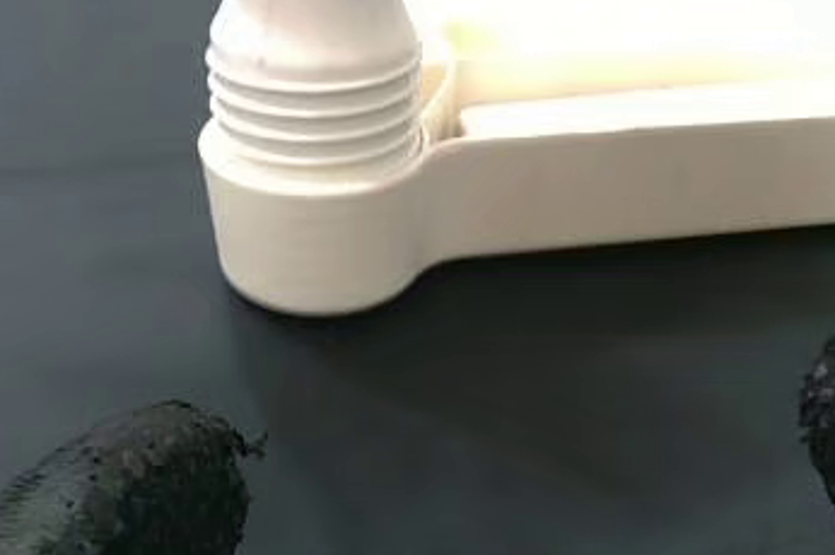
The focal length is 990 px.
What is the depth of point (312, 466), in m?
0.205
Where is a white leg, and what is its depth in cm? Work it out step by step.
Location: (312, 131)
Edge pixels: (213, 41), (416, 41)
Size in pixels = 416 - 213 = 203 px
Physical size ≈ 4.4 cm
Distance = focal length × physical size / size in pixels = 990 × 4.4 / 203 = 21.5 cm
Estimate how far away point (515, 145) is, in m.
0.244
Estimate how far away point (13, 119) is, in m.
0.323
